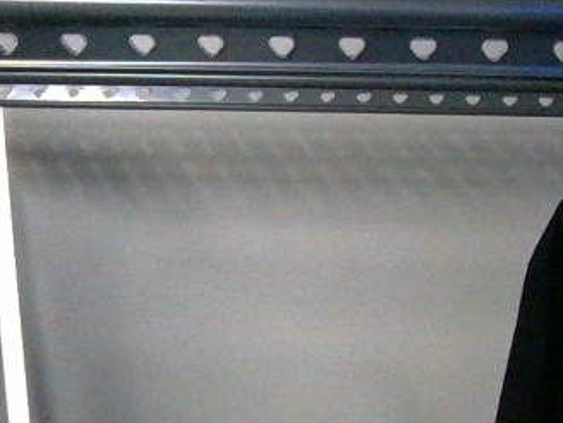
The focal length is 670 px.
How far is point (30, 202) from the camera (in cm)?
125.0
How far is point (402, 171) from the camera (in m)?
1.287
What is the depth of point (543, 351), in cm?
67.3
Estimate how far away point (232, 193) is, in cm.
112.5
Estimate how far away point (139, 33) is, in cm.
52.6
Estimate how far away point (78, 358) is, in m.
1.294
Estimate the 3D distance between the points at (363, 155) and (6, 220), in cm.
74.2
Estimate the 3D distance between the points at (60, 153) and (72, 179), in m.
0.073
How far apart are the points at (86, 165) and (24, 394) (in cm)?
52.3
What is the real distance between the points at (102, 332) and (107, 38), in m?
0.852
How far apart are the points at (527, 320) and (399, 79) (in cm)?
33.4
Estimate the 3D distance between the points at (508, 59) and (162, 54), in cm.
27.9
